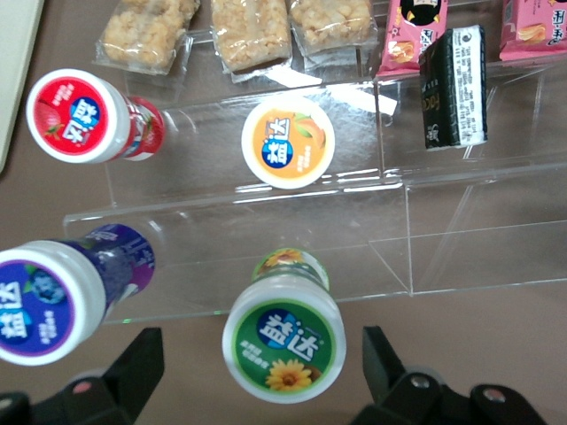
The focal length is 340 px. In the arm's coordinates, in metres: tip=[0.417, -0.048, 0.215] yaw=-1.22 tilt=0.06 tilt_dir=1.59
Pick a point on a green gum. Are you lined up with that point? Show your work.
Green gum: pixel (283, 338)
Going straight down, the gripper lands at: (266, 330)
Offset right in the image ≈ 0.009 m
Offset up in the image ≈ 0.000 m
Image right, in the arm's axes = (cos(yaw), sin(yaw)) = (cos(-1.22), sin(-1.22)) = (0.344, -0.939)
Image up, in the arm's axes = (-sin(yaw), cos(yaw)) = (0.939, 0.344)
Move = offset right × image right + offset up × image up = 0.009 × (0.344, -0.939) + 0.000 × (0.939, 0.344) = (0.003, -0.008) m
Goal = tip + move = (0.417, -0.048) + (0.003, -0.008) = (0.420, -0.056) m
Length of the move = √(0.003² + (-0.008)²) = 0.009 m
Lined up (within 0.02 m)? 0.009 < 0.02, so yes
